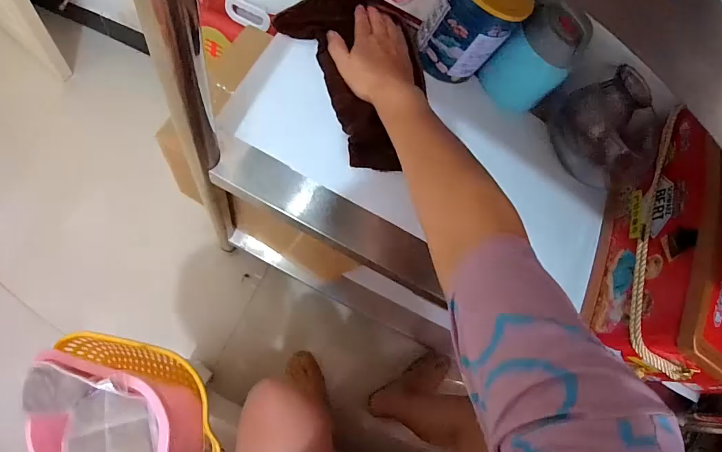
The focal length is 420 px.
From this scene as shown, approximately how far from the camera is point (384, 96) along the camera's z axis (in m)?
0.447

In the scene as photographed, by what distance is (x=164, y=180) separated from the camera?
0.966m

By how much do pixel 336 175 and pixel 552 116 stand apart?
0.322m

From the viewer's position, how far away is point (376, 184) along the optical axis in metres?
0.479

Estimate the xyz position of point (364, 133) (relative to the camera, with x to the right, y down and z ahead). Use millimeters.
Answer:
(6, -108, 482)

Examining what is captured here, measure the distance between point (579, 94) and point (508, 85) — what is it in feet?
0.348

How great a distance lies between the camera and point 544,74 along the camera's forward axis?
49.8 centimetres

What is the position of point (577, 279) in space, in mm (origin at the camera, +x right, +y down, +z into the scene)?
(313, 77, 544)

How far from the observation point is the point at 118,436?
329mm

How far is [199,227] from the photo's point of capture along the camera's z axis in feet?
3.119

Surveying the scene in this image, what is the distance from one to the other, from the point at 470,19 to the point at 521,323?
34.4 cm

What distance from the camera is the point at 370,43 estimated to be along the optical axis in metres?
0.494

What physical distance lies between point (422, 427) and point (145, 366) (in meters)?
0.530

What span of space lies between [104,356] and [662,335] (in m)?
0.596

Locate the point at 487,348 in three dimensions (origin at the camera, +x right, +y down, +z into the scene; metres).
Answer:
(0.082, 0.078, 0.254)

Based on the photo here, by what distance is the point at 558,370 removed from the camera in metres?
0.212

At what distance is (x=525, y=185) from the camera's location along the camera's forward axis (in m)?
0.586
